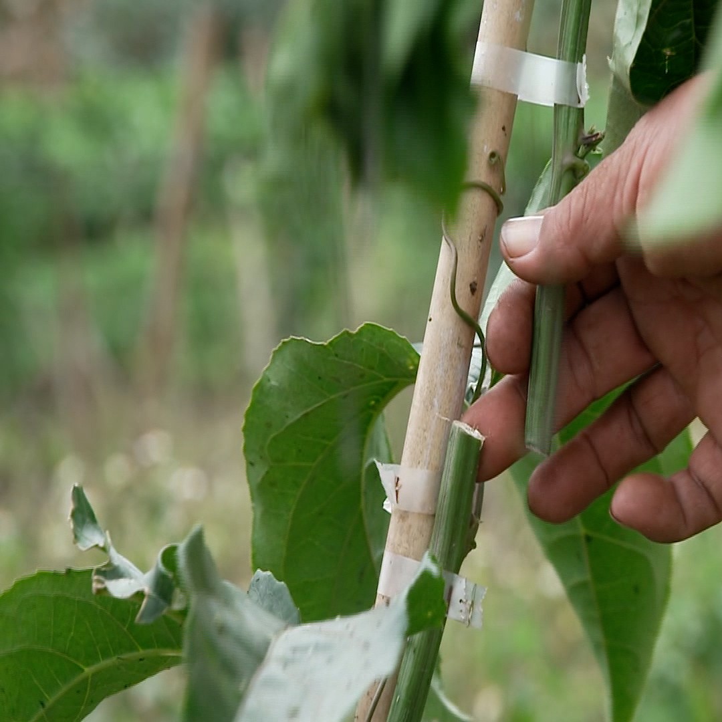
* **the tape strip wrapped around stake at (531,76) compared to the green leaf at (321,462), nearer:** the tape strip wrapped around stake
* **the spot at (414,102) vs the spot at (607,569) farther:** the spot at (607,569)
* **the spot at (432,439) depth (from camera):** 0.56 m
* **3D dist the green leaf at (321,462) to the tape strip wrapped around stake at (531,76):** 0.18 m
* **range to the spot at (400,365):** 0.61 m
